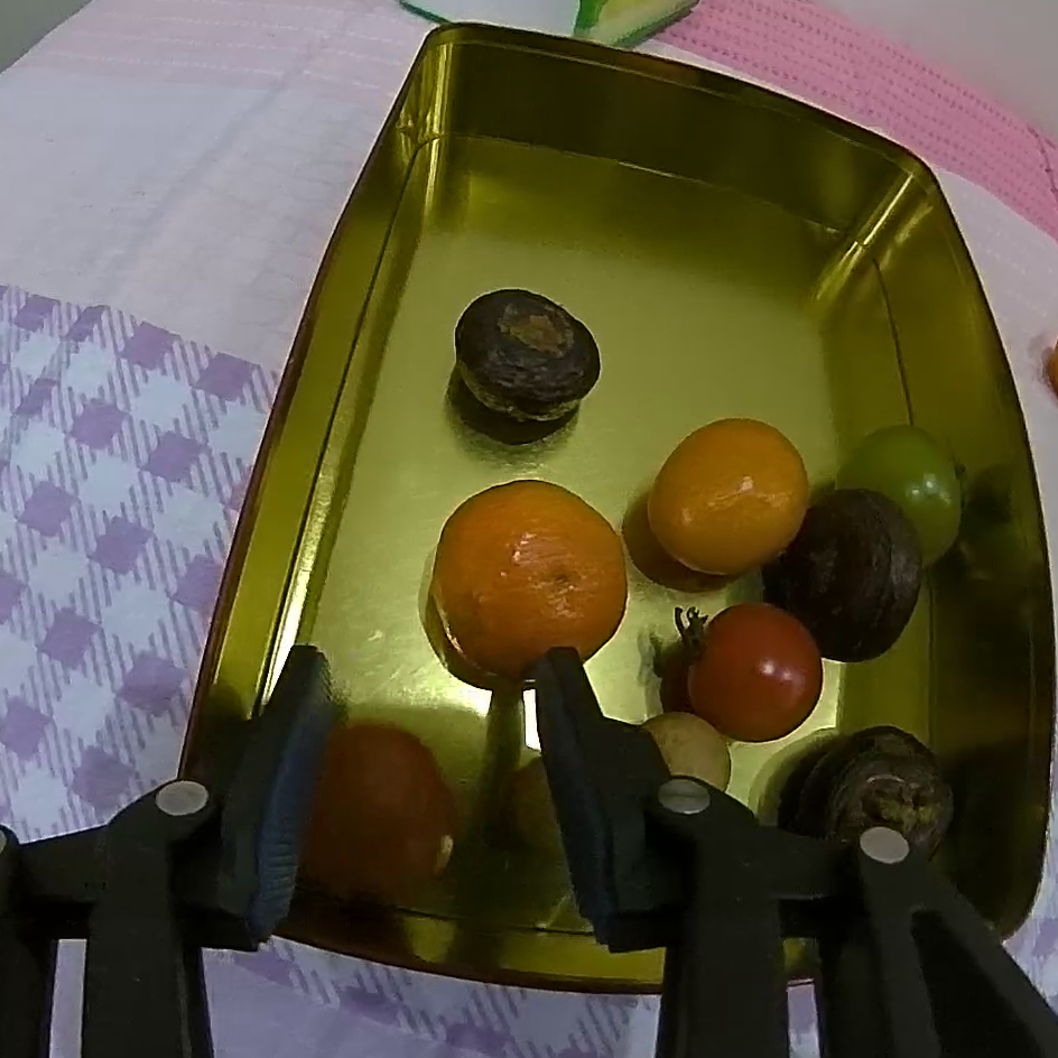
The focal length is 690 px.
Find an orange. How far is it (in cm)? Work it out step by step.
Pixel: (528, 575)
Endpoints: (435, 604), (622, 547)
Size in pixels = √((622 − 435)² + (604 − 547)²) = 195 px
Real size ≈ 3.9 cm
Distance from the camera = focal length × real size / size in pixels = 690 × 3.9 / 195 = 13.8 cm
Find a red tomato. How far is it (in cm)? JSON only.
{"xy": [759, 676], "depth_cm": 12.7}
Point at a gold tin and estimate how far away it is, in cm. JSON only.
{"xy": [752, 256], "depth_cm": 20.6}
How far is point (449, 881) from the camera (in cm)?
13.2
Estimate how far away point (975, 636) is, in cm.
13.6
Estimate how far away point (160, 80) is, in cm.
23.8
